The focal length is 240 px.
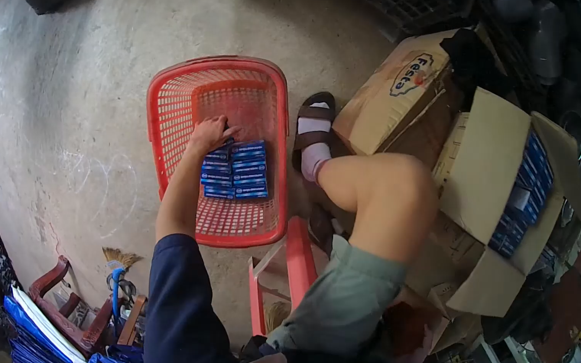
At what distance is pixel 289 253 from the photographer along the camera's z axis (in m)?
0.66

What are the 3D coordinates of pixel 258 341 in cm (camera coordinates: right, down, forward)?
(-6.3, 34.3, 41.4)

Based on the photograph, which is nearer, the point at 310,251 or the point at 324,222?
the point at 310,251

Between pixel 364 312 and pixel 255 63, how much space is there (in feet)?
1.55

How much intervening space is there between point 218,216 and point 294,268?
0.27 m

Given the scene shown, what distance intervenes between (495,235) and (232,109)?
0.72m

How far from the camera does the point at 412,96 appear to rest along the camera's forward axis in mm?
379

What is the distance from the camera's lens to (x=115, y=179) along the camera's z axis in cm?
73.2

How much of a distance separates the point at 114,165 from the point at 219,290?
0.70 m

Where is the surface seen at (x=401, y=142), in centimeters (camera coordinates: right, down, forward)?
(20.7, -7.0, 39.9)

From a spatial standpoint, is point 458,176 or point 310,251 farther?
point 310,251

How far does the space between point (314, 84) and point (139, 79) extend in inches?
22.28

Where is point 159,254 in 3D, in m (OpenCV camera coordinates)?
(-0.163, 0.094, 0.251)

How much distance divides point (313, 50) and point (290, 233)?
57.2 centimetres

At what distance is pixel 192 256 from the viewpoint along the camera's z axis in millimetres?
266

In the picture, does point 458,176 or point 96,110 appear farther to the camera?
point 96,110

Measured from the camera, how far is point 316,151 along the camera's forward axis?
67.6 cm

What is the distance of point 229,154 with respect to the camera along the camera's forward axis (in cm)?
66.0

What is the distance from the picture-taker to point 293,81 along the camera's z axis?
26.20 inches

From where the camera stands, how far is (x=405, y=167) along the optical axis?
0.863 ft

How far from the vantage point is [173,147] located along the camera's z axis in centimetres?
55.8
